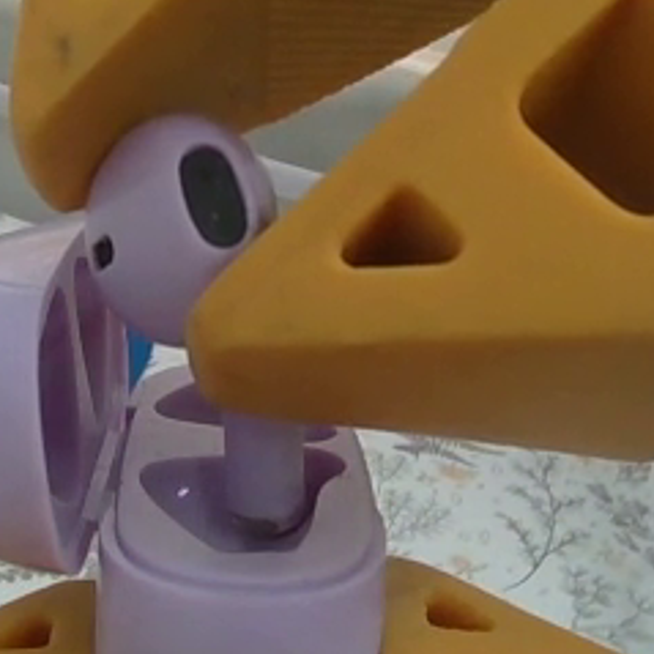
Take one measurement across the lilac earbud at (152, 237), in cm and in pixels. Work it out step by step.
Physical size: about 1.3 cm
Endpoints: (107, 300), (230, 133)
Size in pixels = sqrt((230 - 107)^2 + (300 - 133)^2) = 207 px
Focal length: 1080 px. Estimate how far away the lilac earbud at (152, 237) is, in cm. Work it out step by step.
Depth = focal length * physical size / size in pixels = 1080 * 1.3 / 207 = 6.8 cm
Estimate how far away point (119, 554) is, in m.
0.070
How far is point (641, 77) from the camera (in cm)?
6.1
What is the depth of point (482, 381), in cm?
6.2
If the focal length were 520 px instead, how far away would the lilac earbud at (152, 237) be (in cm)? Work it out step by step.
Depth = focal length * physical size / size in pixels = 520 * 1.3 / 207 = 3.3 cm
